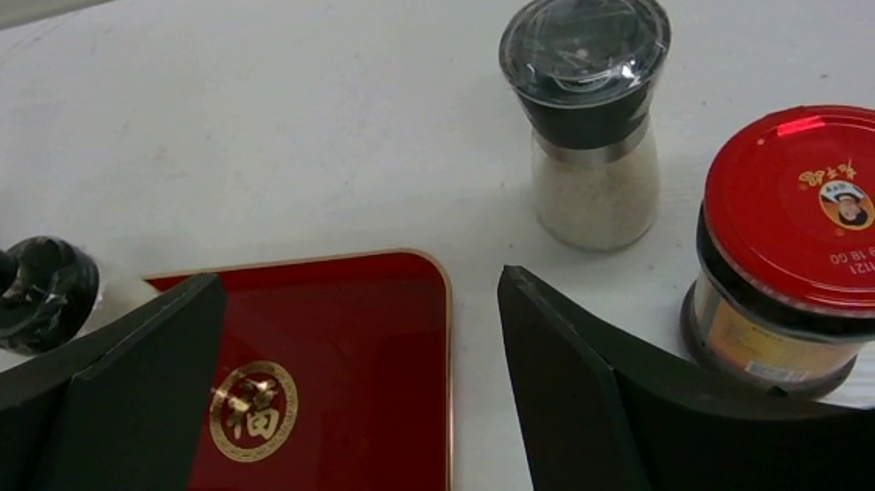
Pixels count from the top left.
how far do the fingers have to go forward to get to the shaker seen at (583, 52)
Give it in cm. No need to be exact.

11 cm

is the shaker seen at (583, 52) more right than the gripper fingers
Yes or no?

yes

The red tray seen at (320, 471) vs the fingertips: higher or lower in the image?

lower

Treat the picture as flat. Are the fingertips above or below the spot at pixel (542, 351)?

above

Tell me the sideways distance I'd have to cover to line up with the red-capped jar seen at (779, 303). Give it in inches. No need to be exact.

right by 5 in

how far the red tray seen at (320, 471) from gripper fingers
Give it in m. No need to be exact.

0.20 m

